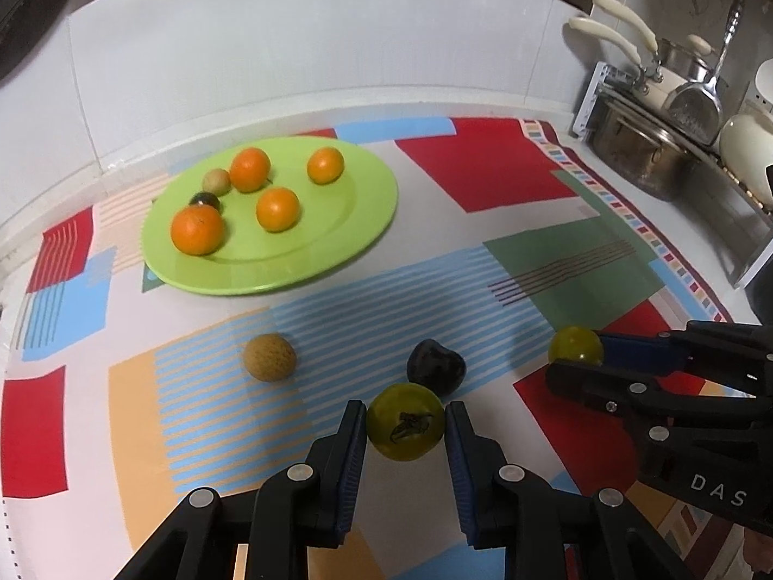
To grasp the green tomato near x=407, y=417, the gripper must open about 3 centimeters.
The small tan fruit near x=268, y=355 appears at a camera distance of 16 centimeters.
The range from the camera to the steel pot near x=640, y=149 is 36 centimeters.
